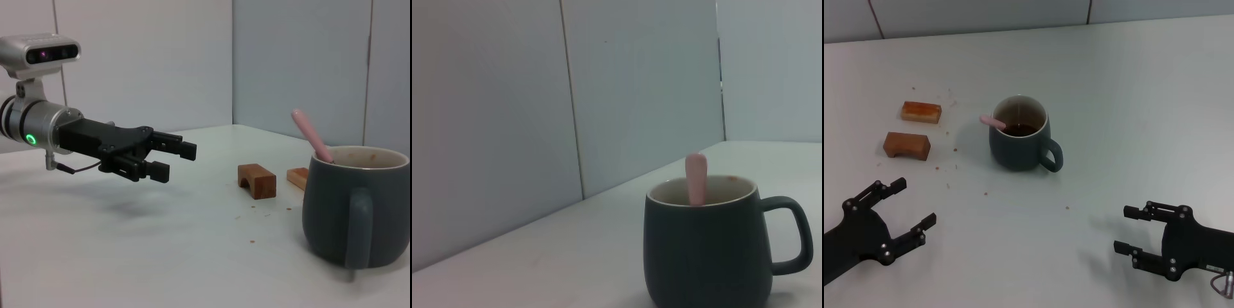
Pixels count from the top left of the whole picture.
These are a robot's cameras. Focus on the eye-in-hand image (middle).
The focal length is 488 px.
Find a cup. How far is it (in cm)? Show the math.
Pixel: (710, 260)
Opposite edges: (657, 184), (768, 297)
Size in pixels = sqrt((768 - 657)**2 + (297 - 184)**2) = 158 px
True size ~ 11.1 cm
Depth = focal length * true size / size in pixels = 488 * 11.1 / 158 = 34.3 cm
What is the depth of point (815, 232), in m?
0.475
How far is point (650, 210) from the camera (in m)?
0.342
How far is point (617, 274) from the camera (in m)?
0.426
